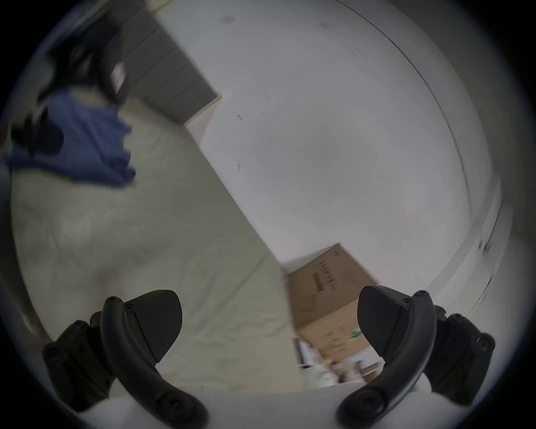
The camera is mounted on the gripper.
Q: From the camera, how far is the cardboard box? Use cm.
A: 79.6 centimetres
